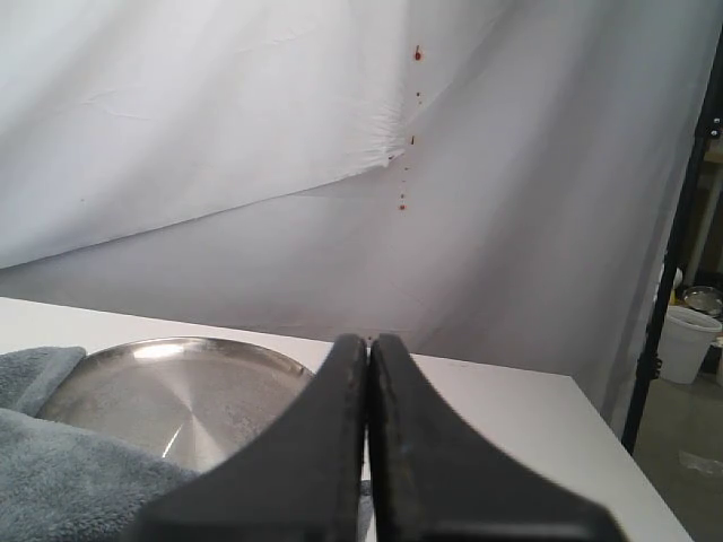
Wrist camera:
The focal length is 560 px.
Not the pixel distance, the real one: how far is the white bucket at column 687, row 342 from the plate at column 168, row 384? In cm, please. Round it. 257 centimetres
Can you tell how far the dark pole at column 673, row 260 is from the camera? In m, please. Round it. 0.99 metres
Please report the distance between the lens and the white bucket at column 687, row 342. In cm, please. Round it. 251 centimetres
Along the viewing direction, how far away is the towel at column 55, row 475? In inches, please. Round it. 12 inches
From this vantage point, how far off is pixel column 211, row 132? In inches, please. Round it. 38 inches
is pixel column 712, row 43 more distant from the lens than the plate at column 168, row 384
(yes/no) yes
